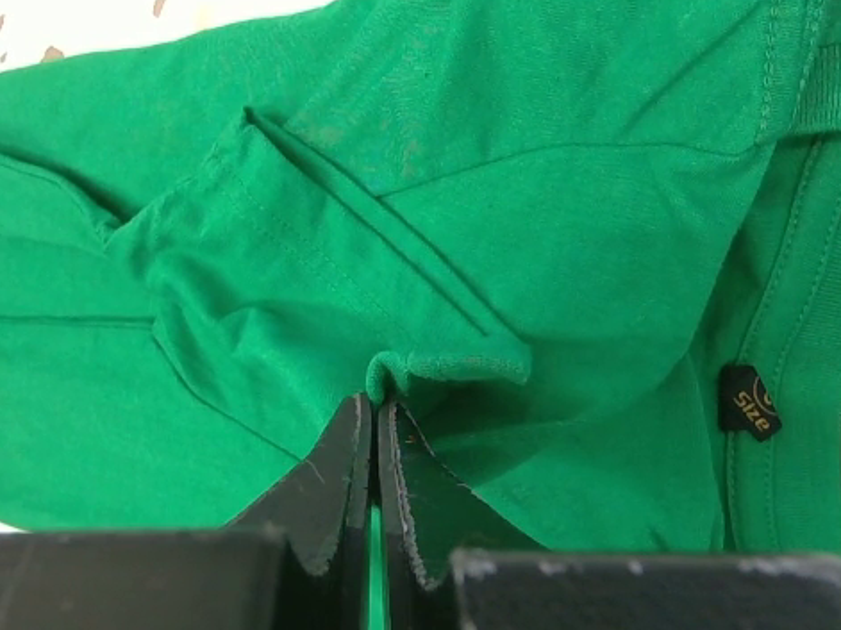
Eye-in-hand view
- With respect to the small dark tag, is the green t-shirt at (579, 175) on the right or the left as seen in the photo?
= left
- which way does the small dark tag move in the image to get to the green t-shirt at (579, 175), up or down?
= up
